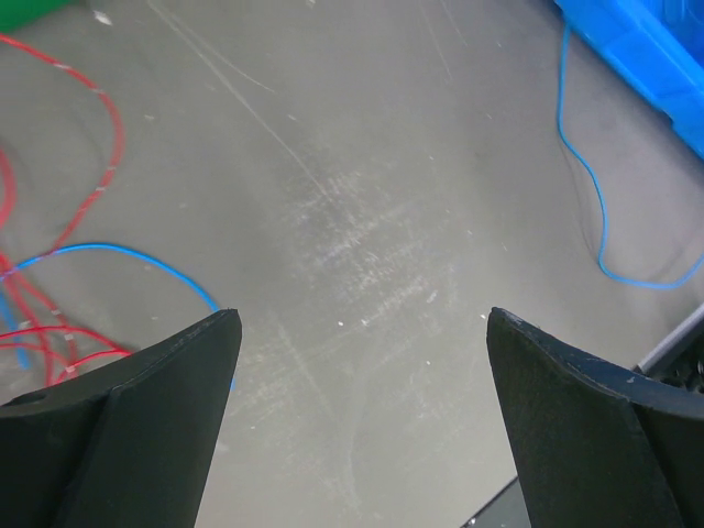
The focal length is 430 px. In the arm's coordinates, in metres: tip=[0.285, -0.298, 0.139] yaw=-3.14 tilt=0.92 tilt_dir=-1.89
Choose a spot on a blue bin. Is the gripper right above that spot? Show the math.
Blue bin: pixel (649, 39)
Spot straight below the gripper: (286, 293)
Offset right in the image ≈ 0.236 m
Offset up in the image ≈ 0.169 m
Image right, in the arm's axes = (cos(yaw), sin(yaw)) = (cos(-3.14), sin(-3.14)) = (-1.000, -0.002)
Image up, in the arm's axes = (-sin(yaw), cos(yaw)) = (0.002, -1.000)
Move = offset right × image right + offset up × image up = 0.236 × (-1.000, -0.002) + 0.169 × (0.002, -1.000) = (-0.236, -0.169) m
New position = tip + move = (0.285, -0.298) + (-0.236, -0.169) = (0.049, -0.467) m
Length of the move = √((-0.236)² + (-0.169)²) = 0.290 m
Lined up (within 0.02 m)? 0.290 ≥ 0.02, so no
